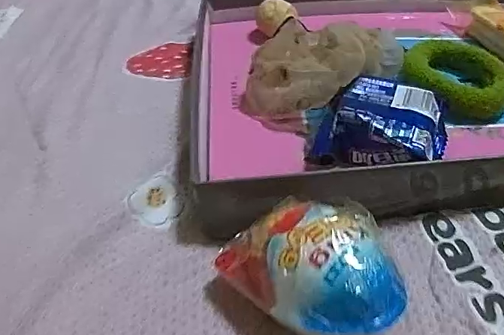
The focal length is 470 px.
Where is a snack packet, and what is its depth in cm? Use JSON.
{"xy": [317, 267], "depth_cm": 15.8}
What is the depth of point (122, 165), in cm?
25.7
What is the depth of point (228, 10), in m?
0.363
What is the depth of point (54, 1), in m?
0.437
